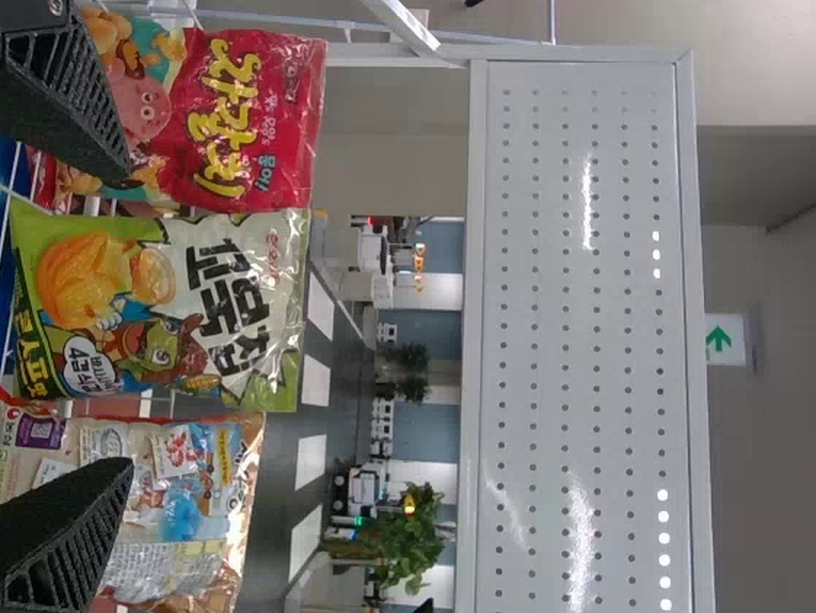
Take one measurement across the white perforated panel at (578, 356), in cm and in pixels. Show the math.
Physical span ≈ 18.9 cm
Opposite edges: (463, 356), (704, 356)
Span in the image = 704 − 463 = 241 px
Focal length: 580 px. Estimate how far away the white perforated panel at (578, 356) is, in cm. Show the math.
Depth = focal length × physical span ÷ span in the image = 580 × 18.9 ÷ 241 = 45.5 cm
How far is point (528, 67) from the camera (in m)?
0.50
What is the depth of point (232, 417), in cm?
45.6
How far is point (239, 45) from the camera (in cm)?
46.1
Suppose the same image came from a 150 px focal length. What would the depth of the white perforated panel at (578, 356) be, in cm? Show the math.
Depth = focal length × physical span ÷ span in the image = 150 × 18.9 ÷ 241 = 11.8 cm
